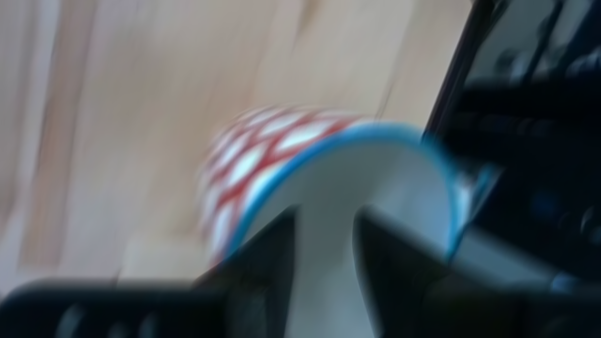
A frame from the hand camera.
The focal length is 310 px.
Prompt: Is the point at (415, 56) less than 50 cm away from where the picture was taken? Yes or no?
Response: Yes

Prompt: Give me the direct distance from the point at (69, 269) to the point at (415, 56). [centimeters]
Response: Straight line: 24.5 cm.

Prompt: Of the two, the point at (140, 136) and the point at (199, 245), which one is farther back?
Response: the point at (199, 245)

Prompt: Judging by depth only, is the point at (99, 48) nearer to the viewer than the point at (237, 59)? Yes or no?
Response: Yes

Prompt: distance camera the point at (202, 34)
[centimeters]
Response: Close to 15.0 cm.

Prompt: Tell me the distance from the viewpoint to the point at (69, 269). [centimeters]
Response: Around 15.6 cm.

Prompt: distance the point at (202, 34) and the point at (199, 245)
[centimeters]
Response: approx 11.8 cm

